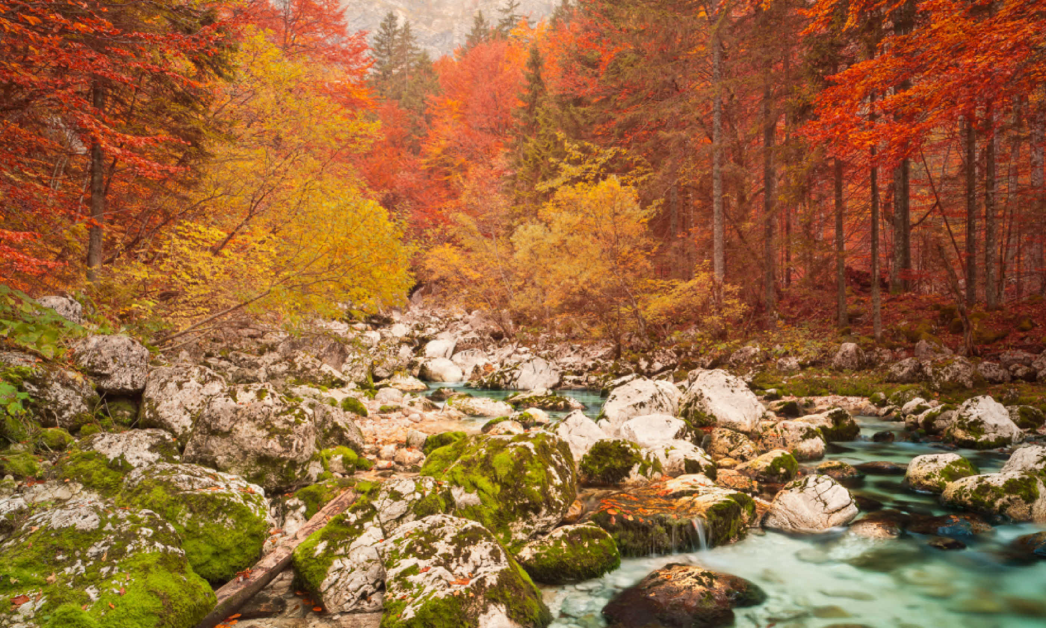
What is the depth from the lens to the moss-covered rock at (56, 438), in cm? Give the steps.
Opposite edges: (39, 439), (73, 439)
Physical size parallel to the image plane ≈ 40.4 cm
Apparent size = 73 - 39 = 34 px
Focal length ≈ 490 px
Depth = focal length · physical size / apparent size = 490 · 40.4 / 34 = 582.2 cm
